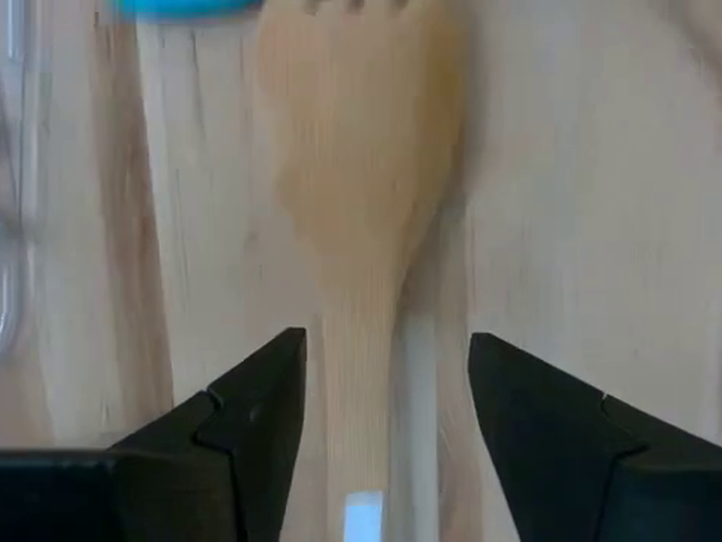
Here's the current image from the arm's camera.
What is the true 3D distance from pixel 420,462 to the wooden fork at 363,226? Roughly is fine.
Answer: It comes to 8 centimeters.
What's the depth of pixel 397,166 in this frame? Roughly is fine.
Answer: Approximately 14 centimeters.
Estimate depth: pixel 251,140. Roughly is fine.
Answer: I'd estimate 14 centimeters.
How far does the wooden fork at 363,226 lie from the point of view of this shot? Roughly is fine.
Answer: I'd say 14 centimeters.
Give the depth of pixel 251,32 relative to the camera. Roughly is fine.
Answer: 14 centimeters, roughly.
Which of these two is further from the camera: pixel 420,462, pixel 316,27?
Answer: The farther one is pixel 420,462.
